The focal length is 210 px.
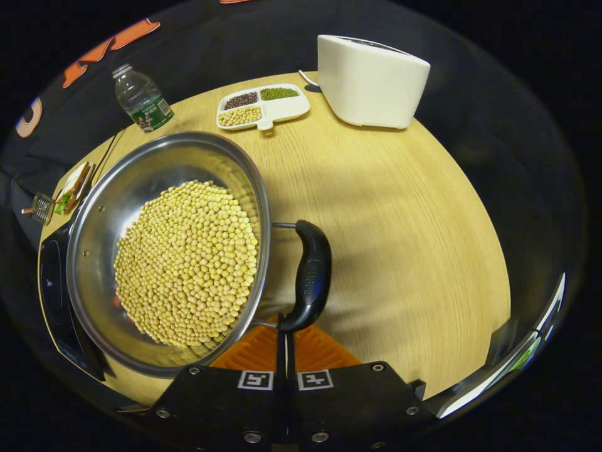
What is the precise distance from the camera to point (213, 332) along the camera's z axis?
5.48 inches

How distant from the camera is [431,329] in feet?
0.451

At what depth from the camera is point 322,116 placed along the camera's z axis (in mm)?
269

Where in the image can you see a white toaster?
(371,78)

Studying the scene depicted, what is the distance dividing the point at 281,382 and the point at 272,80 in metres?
0.571

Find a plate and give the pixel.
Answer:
[74,184]

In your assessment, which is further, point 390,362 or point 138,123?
point 138,123

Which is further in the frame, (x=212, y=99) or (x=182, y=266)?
(x=212, y=99)

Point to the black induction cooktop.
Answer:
(54, 301)

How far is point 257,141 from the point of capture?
252mm

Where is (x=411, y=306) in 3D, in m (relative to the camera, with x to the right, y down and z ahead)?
(0.103, 0.081, 0.150)

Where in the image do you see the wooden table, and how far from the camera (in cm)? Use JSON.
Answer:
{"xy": [412, 220], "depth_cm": 18.6}

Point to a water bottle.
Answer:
(140, 101)

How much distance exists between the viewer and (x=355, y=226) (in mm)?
188

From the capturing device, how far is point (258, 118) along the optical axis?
0.825 ft

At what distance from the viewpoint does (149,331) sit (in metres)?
0.135

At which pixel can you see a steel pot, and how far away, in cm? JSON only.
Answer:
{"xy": [130, 207], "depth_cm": 19.4}

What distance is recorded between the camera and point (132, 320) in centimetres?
13.9

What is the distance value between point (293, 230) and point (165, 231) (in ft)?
0.472

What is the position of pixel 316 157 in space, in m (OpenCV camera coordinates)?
(0.021, -0.093, 0.229)

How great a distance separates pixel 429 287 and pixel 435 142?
24.5 cm

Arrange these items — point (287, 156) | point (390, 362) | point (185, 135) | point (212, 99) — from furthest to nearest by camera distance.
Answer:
point (212, 99)
point (287, 156)
point (185, 135)
point (390, 362)

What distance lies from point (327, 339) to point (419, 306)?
0.353ft
